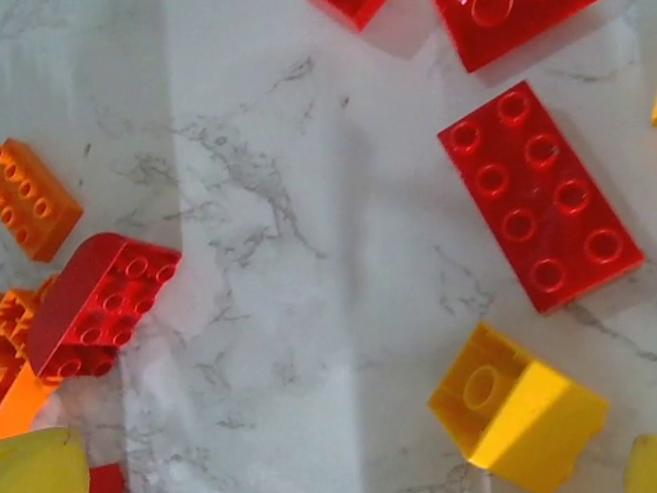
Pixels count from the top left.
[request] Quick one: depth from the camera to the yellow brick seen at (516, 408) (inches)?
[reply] 5.4
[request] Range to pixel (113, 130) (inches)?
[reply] 10.4
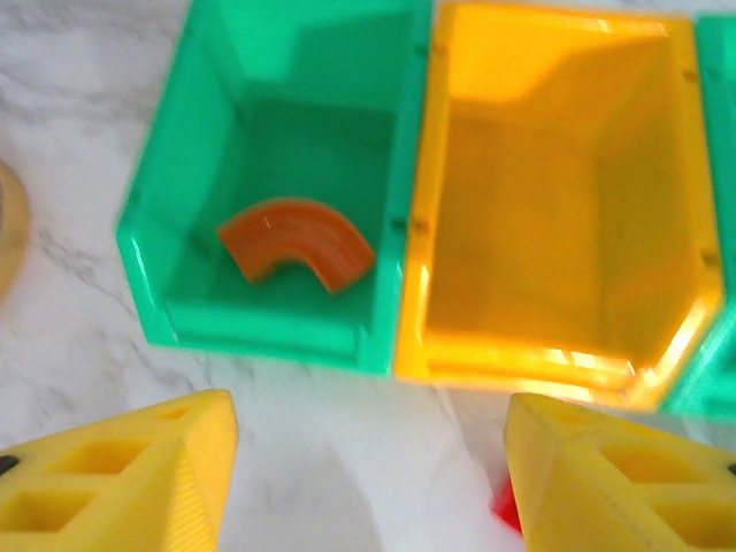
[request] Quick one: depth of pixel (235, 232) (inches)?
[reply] 9.7
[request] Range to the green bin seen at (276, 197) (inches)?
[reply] 10.8
